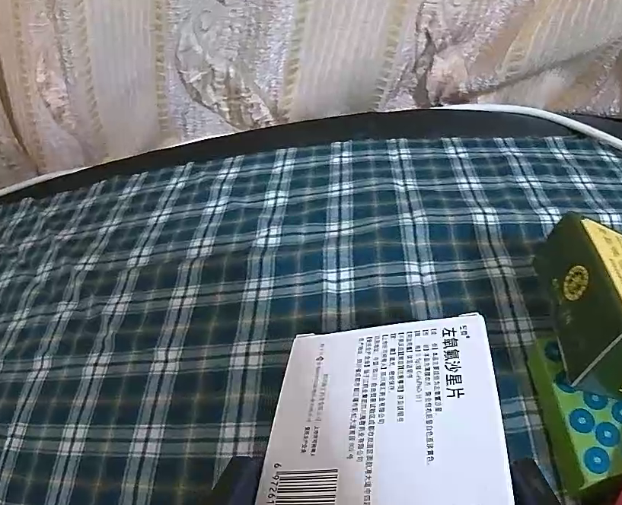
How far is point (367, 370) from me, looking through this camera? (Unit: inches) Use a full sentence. The distance between the lens and point (367, 370) is 5.0 in.
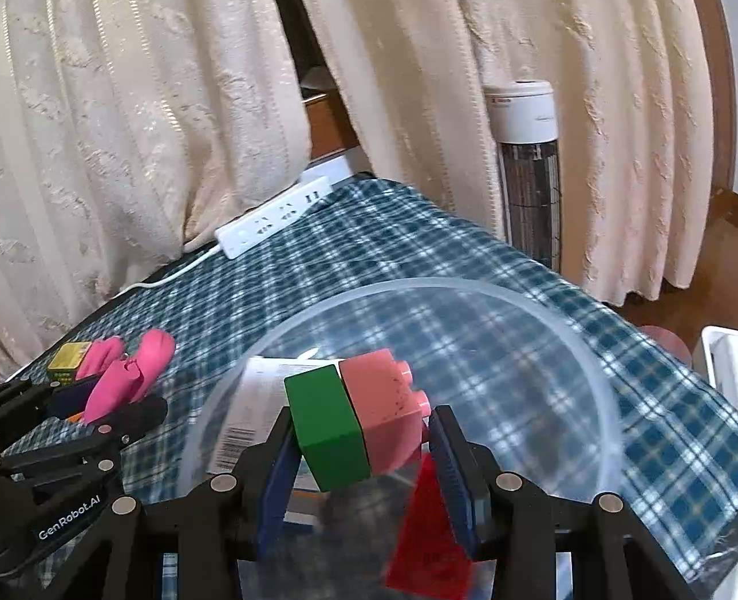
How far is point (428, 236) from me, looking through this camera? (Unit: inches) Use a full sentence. The distance between the lens and point (428, 236) is 13.5 in.
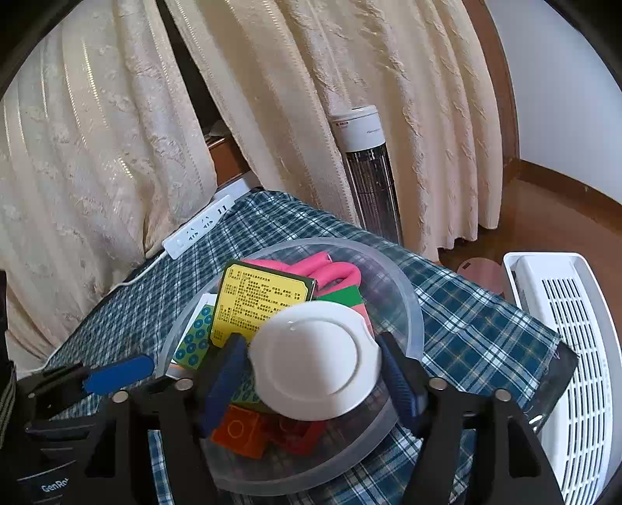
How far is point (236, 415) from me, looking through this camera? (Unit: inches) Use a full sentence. The distance between the lens and point (236, 415) is 5.2 in.
